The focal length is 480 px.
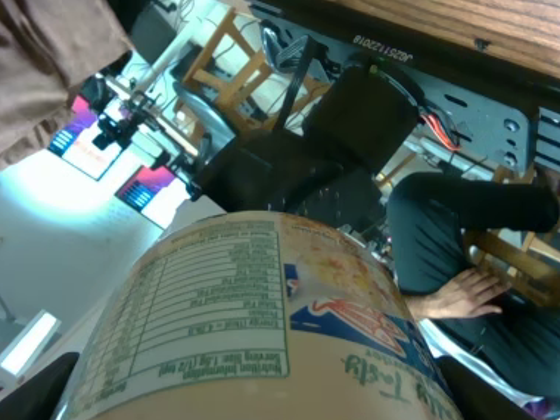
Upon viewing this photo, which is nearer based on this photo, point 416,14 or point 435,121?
point 416,14

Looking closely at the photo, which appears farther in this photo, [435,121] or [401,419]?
[435,121]

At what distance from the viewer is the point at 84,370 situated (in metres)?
0.07

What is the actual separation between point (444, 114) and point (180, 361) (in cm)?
28.7

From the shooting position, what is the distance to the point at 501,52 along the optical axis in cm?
26.6

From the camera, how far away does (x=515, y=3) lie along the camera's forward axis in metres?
0.23

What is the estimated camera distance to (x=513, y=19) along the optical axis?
0.789 ft

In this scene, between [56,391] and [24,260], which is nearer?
[56,391]

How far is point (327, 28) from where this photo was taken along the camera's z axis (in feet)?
1.09

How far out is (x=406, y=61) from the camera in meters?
0.30

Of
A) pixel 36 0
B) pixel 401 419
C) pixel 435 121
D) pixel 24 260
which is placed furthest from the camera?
pixel 24 260

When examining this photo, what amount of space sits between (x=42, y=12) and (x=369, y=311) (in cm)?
82.9

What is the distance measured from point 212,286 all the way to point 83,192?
3950 millimetres

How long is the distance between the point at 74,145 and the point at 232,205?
362.9 centimetres

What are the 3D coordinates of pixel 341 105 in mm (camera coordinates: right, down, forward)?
(40, -69, 315)

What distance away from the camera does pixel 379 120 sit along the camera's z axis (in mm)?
315

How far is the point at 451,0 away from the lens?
260mm

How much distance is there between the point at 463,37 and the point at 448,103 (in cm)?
4.0

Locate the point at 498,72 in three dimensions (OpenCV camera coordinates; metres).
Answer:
(0.124, -0.078, 0.271)

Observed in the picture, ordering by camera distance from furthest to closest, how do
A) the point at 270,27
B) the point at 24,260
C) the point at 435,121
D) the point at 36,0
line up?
1. the point at 24,260
2. the point at 36,0
3. the point at 270,27
4. the point at 435,121

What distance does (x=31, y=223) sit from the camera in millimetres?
3674

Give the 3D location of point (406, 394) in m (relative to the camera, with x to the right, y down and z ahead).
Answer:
(0.016, 0.024, 0.063)

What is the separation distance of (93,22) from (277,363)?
858mm
